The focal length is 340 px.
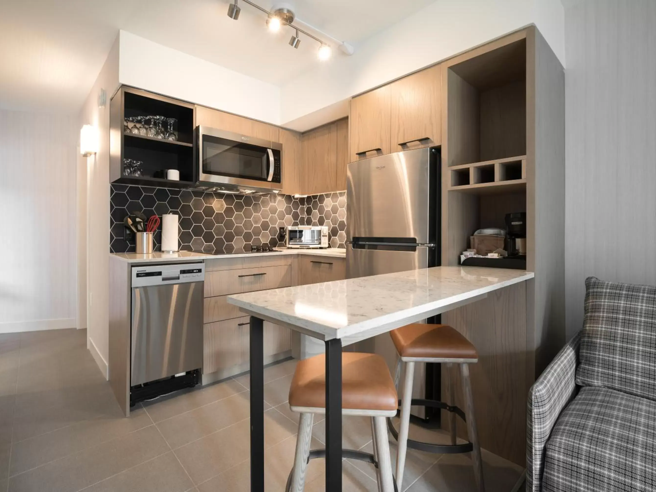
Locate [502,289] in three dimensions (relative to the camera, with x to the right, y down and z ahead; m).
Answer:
(0.90, 0.22, 1.78)

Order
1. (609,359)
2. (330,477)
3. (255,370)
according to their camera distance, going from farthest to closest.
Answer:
(609,359) → (255,370) → (330,477)

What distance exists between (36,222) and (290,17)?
3.83 m

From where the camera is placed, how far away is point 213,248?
10.5ft

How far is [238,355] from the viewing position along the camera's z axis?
2.69 metres

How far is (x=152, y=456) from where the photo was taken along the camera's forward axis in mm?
1701

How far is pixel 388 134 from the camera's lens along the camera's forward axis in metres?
2.35

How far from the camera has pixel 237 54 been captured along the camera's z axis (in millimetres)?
2698

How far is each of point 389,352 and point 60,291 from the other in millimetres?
4054

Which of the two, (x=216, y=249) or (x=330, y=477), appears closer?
(x=330, y=477)

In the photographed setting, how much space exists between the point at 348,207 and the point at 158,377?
1.74 metres

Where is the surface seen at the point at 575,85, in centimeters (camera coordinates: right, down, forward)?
(145, -94, 203)

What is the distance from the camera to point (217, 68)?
287 centimetres

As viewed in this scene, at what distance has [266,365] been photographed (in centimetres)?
293

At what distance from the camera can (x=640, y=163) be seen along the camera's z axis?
1836 millimetres

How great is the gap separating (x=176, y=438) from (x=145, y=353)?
1.95ft

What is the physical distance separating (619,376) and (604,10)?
6.34ft

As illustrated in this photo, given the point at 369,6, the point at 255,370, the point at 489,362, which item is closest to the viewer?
the point at 255,370

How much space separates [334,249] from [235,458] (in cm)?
196

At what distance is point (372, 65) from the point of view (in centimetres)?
247

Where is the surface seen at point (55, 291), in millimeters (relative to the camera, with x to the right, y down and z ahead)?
(-3267, 543, 4017)

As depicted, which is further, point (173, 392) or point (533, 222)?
point (173, 392)
